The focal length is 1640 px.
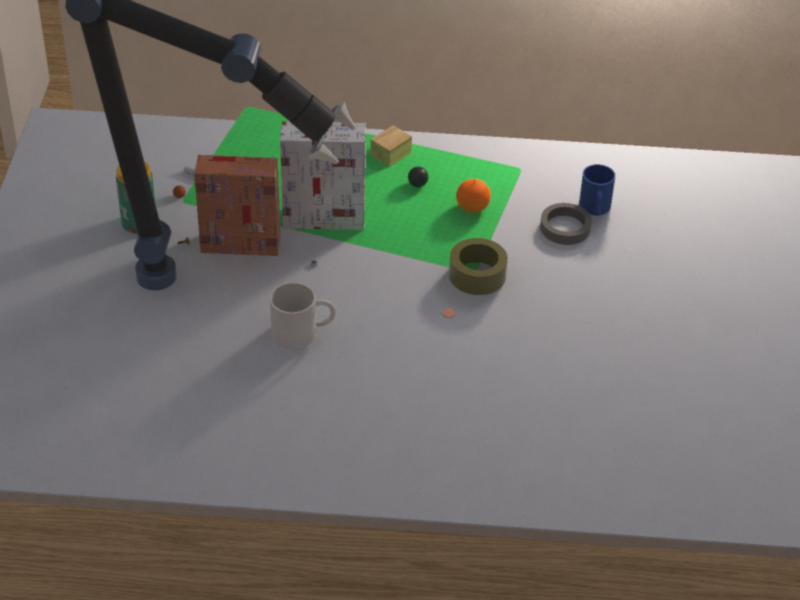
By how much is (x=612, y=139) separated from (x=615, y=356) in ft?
3.253

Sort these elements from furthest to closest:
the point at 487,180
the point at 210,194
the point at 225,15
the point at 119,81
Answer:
the point at 225,15
the point at 487,180
the point at 210,194
the point at 119,81

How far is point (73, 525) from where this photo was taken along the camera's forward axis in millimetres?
3497

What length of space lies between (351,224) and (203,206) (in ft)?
1.010

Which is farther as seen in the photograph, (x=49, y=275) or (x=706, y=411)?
(x=49, y=275)

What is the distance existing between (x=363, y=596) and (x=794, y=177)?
4.087 ft

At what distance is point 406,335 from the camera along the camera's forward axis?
3.033 metres

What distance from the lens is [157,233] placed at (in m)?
3.033

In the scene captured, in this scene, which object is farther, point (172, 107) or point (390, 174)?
point (172, 107)

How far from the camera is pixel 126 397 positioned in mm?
2903

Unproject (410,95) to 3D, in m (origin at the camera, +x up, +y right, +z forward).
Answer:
(0.477, 0.025, 3.821)

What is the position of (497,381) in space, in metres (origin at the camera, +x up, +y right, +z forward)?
(-0.147, 0.176, 2.953)

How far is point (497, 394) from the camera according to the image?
2.930 m

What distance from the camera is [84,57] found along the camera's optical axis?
3814 mm

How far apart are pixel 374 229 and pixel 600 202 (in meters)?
0.450

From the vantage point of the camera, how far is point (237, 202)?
3.093 metres

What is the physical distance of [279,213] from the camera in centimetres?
317.8
